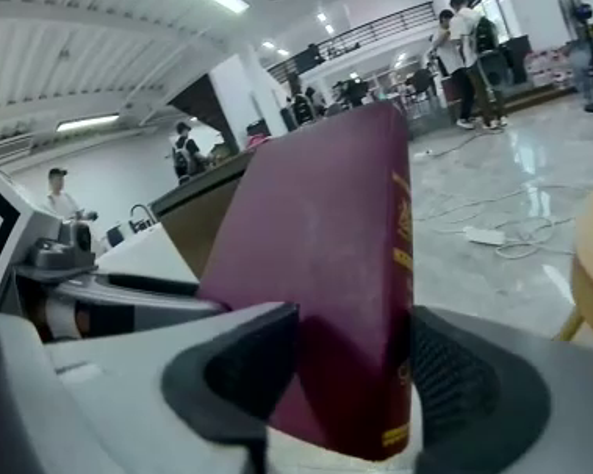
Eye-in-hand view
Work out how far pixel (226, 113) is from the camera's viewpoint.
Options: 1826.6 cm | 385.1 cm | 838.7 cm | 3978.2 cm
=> 385.1 cm
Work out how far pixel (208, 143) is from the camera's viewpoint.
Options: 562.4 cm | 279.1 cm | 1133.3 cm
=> 562.4 cm
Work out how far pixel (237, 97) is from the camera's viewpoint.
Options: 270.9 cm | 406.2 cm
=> 406.2 cm
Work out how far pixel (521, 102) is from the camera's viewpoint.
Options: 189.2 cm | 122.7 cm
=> 189.2 cm
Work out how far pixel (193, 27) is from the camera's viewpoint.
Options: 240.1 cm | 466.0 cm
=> 240.1 cm
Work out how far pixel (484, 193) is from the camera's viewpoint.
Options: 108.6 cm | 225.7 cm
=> 108.6 cm
